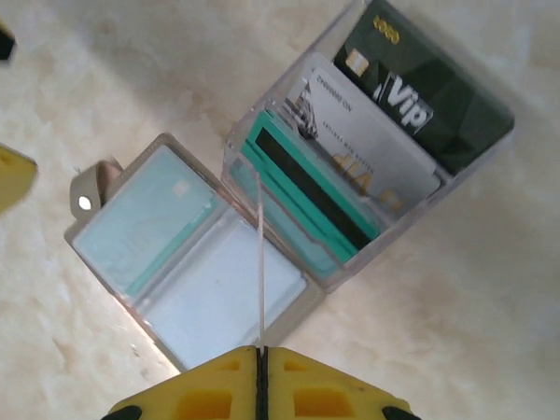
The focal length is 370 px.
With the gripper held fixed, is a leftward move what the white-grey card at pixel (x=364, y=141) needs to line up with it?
Yep.
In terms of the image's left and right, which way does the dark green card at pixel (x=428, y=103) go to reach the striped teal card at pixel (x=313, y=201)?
Left.
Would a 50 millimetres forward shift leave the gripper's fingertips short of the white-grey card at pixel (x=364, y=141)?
Yep.
